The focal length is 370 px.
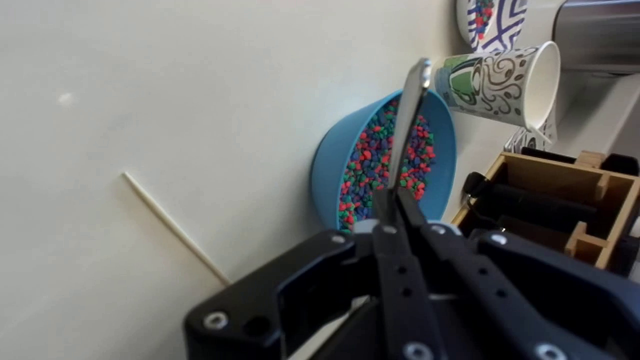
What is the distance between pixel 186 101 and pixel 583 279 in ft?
0.747

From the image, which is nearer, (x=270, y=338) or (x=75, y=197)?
(x=270, y=338)

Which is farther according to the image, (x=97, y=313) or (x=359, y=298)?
(x=97, y=313)

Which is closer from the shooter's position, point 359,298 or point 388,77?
point 359,298

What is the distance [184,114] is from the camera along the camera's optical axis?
0.794 ft

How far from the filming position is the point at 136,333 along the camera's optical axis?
10.08 inches

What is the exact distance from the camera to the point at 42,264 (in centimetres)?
20.8

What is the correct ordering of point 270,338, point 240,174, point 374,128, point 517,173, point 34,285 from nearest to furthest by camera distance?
point 270,338 → point 34,285 → point 240,174 → point 374,128 → point 517,173

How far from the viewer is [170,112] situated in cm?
23.6

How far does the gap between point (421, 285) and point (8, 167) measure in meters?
0.211

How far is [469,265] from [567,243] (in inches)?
20.51

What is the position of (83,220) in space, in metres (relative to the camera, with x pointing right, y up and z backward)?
(-0.140, -0.023, -0.216)

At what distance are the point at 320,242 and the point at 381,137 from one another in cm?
22.4

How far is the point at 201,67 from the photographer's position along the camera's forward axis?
24.2cm

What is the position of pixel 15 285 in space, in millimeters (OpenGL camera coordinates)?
(-168, -57, -201)

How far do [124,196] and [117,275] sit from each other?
5.3 cm

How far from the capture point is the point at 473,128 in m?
0.527

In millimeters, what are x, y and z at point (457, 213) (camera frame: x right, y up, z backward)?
(207, -48, -560)

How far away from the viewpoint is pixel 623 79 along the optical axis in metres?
0.808

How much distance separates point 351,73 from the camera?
337mm

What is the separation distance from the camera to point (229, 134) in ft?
0.879

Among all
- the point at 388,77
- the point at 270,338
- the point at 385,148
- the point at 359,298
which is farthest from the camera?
the point at 388,77
